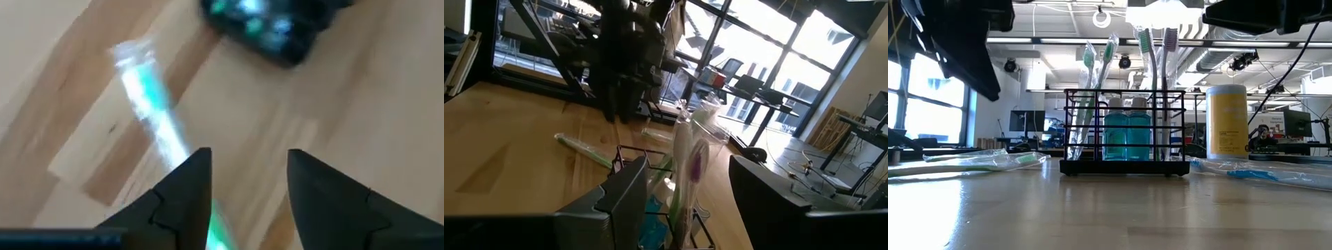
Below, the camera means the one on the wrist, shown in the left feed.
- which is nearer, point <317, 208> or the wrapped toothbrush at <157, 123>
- Point <317, 208>.
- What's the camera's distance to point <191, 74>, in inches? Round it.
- 9 inches.
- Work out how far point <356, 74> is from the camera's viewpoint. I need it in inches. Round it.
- 9 inches.
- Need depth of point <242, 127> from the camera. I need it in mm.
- 216 millimetres.
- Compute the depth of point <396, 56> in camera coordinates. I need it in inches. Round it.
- 10 inches.
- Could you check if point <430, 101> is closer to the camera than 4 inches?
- No.
